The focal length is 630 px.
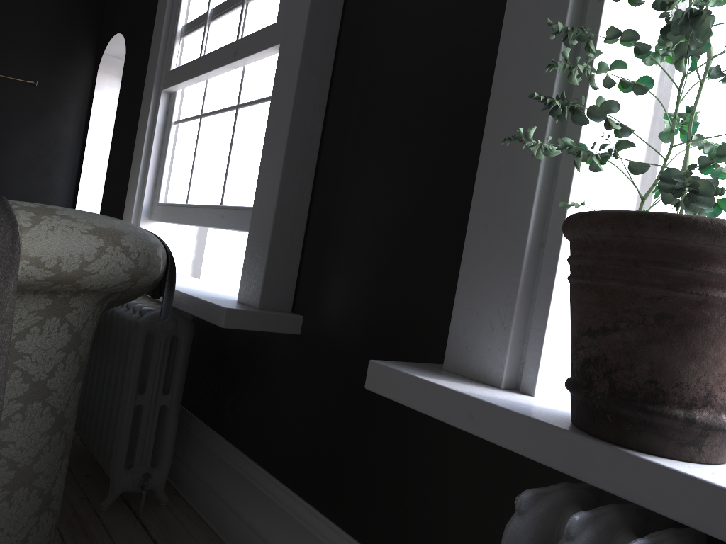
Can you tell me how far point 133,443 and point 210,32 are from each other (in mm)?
1953

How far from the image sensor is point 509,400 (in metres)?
1.18

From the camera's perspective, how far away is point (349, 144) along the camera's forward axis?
2113mm

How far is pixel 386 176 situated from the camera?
6.34ft

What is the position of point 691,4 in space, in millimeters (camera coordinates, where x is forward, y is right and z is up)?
(998, 522, 445)

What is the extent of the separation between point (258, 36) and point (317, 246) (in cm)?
97

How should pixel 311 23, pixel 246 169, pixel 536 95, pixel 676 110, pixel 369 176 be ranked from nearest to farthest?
1. pixel 536 95
2. pixel 676 110
3. pixel 369 176
4. pixel 311 23
5. pixel 246 169

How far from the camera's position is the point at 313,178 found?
2.26 m

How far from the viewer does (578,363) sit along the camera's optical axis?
1.01 metres

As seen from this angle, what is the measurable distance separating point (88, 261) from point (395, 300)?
0.82m

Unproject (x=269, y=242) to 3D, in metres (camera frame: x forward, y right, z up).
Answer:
(2.19, -0.32, 0.15)

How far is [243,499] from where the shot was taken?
92.4 inches

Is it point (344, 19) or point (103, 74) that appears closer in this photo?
point (344, 19)

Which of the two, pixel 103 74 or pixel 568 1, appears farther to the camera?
pixel 103 74

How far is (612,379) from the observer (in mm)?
936

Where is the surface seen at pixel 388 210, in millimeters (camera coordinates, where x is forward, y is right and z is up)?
(1900, 78, 223)

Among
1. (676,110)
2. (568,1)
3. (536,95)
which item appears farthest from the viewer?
(568,1)

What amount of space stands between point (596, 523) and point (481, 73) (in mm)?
1176

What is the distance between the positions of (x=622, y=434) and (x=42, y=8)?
223 inches

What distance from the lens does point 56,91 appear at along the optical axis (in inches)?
205

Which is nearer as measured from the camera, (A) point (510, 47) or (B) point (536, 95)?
(B) point (536, 95)

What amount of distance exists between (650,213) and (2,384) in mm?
1323

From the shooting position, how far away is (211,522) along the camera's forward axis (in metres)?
2.49
